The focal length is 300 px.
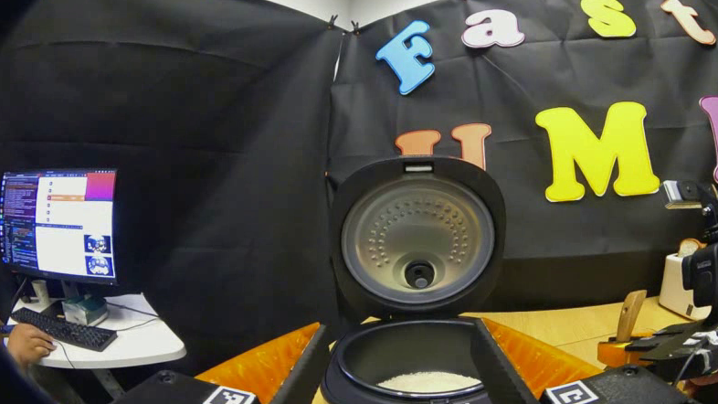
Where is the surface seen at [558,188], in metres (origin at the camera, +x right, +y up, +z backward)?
(0.515, 0.041, -0.626)

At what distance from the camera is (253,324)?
0.845 meters

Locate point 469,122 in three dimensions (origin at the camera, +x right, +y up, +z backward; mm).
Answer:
(328, 276, -807)

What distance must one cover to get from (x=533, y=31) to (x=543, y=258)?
0.798 metres

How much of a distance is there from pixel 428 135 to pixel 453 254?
0.620 m

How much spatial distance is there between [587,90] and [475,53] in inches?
15.55

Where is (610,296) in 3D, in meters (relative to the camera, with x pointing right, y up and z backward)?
(0.679, -0.303, -0.535)

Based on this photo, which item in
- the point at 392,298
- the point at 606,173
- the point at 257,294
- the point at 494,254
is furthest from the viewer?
the point at 257,294

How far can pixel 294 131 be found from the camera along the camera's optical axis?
977 millimetres

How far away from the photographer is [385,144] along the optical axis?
3.162 feet

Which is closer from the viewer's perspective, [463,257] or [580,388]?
[580,388]

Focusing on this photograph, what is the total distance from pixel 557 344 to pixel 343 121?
101.9cm

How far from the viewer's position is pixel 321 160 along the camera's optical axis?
1.044m

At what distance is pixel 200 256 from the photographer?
77.3 centimetres

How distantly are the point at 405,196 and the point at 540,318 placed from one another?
0.590 meters

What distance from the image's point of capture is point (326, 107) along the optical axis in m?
1.063

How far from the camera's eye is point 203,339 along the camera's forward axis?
0.735 meters

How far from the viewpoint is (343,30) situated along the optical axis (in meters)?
1.110

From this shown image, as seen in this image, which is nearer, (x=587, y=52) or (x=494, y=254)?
(x=494, y=254)

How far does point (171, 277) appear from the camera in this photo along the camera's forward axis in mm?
710

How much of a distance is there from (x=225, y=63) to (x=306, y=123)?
0.395m

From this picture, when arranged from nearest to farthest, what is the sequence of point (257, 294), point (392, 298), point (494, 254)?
point (494, 254)
point (392, 298)
point (257, 294)
